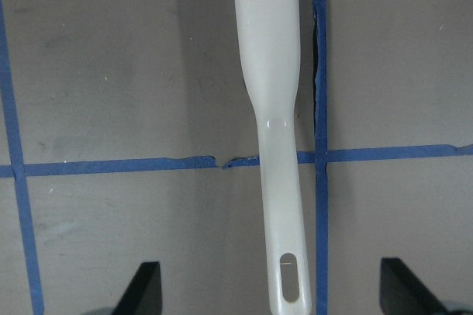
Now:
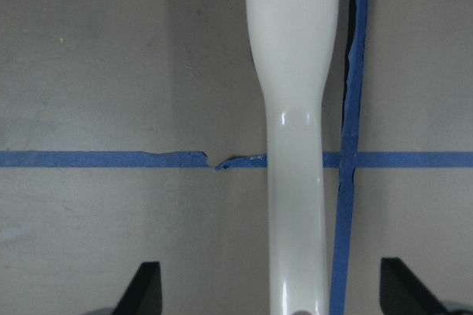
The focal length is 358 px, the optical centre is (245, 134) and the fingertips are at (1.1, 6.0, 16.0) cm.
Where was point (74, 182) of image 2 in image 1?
[115, 184]
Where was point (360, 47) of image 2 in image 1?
[323, 74]
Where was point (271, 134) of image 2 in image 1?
[262, 137]
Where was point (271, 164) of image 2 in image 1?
[261, 162]
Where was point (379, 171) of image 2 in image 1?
[345, 164]
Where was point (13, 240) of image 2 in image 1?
[67, 232]
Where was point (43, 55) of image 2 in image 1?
[92, 90]
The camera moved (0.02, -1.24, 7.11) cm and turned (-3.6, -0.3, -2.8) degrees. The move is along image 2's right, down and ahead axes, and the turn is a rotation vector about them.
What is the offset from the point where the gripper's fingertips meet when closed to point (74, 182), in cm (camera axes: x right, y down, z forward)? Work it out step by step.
Same point in image 1: (115, 184)
Lens distortion: small
Without the rotation = (115, 184) rotated by (3.6, 0.3, 2.8) degrees = (116, 155)
Parallax in x = 116 − 74 = 42 px
Pixels from centre = 116 − 245 = -129 px
Depth = (focal length × move right − pixels from centre × move ahead) ÷ parallax = (358 × 0.02 − (-129) × 7.11) ÷ 42 = (7.16 − (-917.19)) ÷ 42 = 924.35 ÷ 42 = 22.0 cm
Right of the camera = (x − centre x) × depth ÷ focal length = (74 − 245) × 22.0 ÷ 358 = -10.5 cm
Down from the camera = (y − centre y) × depth ÷ focal length = (182 − 134) × 22.0 ÷ 358 = 2.9 cm
From the fingertips = (right, down, depth) − fingertips = (-10.5, 2.9, 22.0) − (1.1, 6.0, 16.0) = (-11.6, -3.1, 6.0) cm
Between the fingers? no
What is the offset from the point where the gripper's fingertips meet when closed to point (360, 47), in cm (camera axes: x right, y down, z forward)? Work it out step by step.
Same point in image 1: (323, 74)
Lens distortion: small
Without the rotation = (323, 74) rotated by (3.6, 0.3, 2.8) degrees = (329, 55)
Parallax in x = 329 − 360 = -31 px
Pixels from centre = 329 − 245 = 84 px
Depth = (focal length × move right − pixels from centre × move ahead) ÷ parallax = (358 × 0.02 − 84 × 7.11) ÷ (-31) = (7.16 − 597.24) ÷ (-31) = -590.08 ÷ (-31) = 19.0 cm
Right of the camera = (x − centre x) × depth ÷ focal length = (360 − 245) × 19.0 ÷ 358 = 6.1 cm
Down from the camera = (y − centre y) × depth ÷ focal length = (47 − 134) × 19.0 ÷ 358 = -4.6 cm
From the fingertips = (right, down, depth) − fingertips = (6.1, -4.6, 19.0) − (1.1, 6.0, 16.0) = (5.0, -10.6, 3.0) cm
Between the fingers? no
